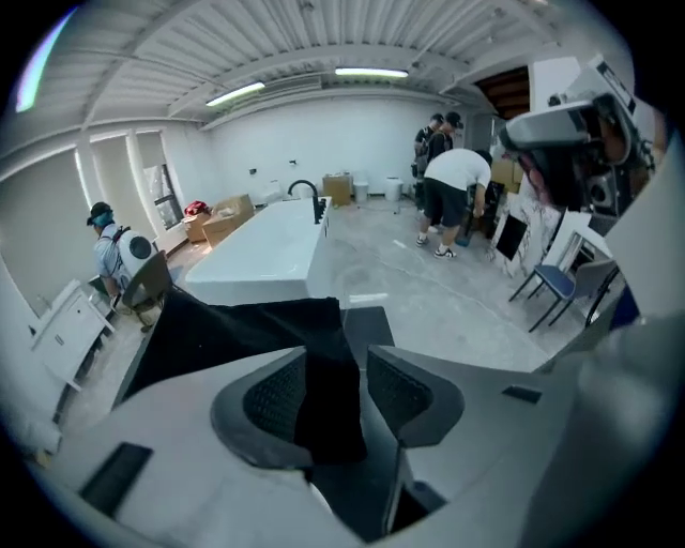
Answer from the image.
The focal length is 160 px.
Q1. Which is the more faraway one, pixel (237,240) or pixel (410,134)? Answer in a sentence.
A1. That would be pixel (410,134).

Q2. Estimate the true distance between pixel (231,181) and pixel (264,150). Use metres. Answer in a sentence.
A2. I get 1.30 m.

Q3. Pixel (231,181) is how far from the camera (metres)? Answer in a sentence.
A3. The depth is 3.65 m.

